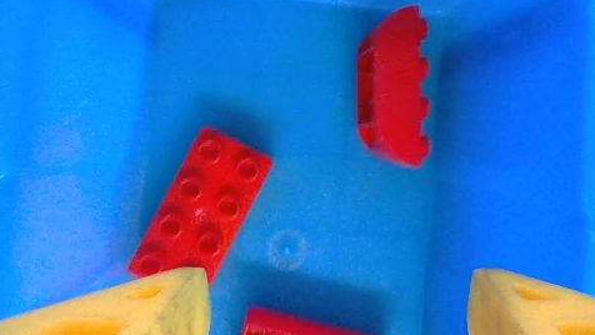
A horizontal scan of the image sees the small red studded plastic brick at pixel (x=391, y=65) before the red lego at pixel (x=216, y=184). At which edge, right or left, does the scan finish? left
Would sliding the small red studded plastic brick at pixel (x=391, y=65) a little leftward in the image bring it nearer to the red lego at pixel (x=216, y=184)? yes
